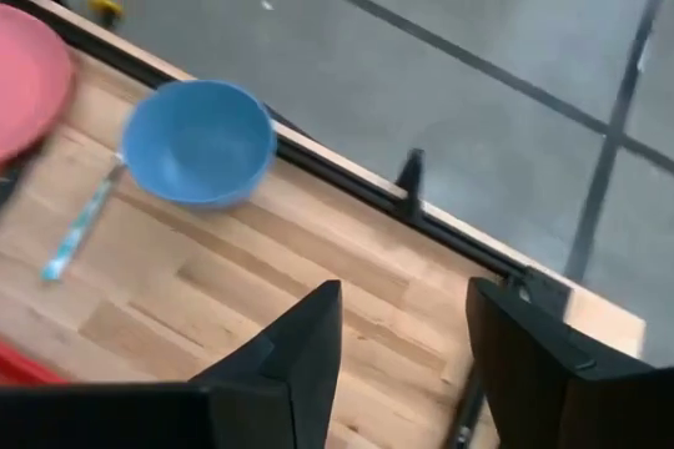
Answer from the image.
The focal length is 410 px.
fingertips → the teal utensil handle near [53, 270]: 436 mm
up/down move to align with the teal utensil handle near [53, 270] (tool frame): down 125 mm
